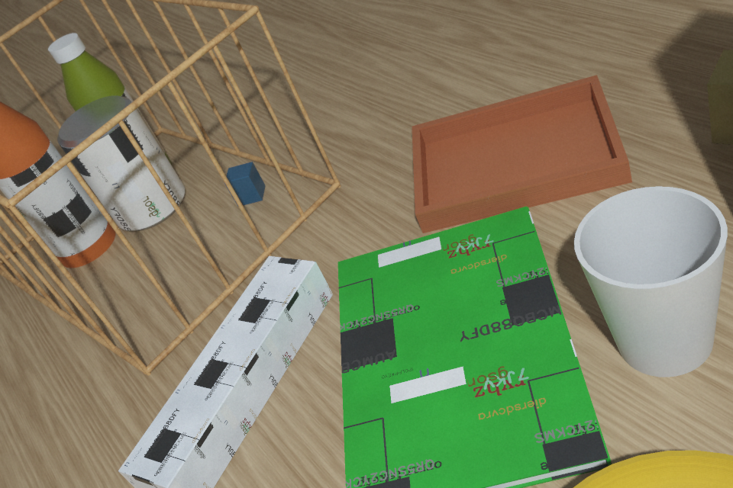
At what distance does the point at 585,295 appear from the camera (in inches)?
21.11

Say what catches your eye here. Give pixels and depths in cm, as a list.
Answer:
- book [462,364]: 51.7 cm
- cup [654,254]: 48.3 cm

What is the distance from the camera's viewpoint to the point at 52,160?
0.715 meters

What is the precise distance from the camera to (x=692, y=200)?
1.458 feet

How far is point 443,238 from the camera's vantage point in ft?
1.997

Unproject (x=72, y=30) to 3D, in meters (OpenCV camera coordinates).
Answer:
(-0.454, -0.330, 1.258)

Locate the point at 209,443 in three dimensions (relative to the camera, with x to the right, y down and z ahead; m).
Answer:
(-0.099, 0.126, 0.517)

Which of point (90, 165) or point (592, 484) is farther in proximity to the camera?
point (90, 165)

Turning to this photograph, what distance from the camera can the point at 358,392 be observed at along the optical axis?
529 mm

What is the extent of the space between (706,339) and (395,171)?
323 mm

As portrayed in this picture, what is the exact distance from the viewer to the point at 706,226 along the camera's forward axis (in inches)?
17.46

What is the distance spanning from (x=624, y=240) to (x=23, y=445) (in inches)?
18.04

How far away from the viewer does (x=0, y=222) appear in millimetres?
884

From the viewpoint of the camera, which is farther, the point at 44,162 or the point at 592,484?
the point at 44,162

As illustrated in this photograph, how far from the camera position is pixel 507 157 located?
66.4 centimetres

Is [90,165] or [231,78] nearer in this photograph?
[231,78]

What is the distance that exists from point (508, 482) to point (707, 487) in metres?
0.102

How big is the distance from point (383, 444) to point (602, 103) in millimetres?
328
